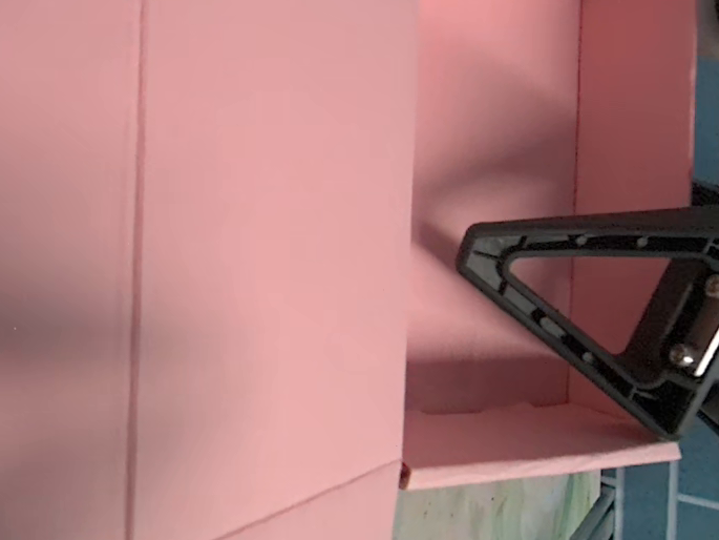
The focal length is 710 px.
Checking point x=682, y=138 against point x=2, y=257, the one with less depth is point x=2, y=257.
Point x=88, y=306 appears at a camera distance of 101 millimetres.
In camera coordinates, point x=212, y=449 has a depth of 129 millimetres.
Point x=713, y=220 appears at a camera distance of 238 millimetres.
The depth at point x=661, y=138 is 280 millimetres.
In camera coordinates, point x=469, y=461 has a depth of 224 millimetres.
The estimated distance from point x=469, y=461 to point x=2, y=257 is 166 millimetres.
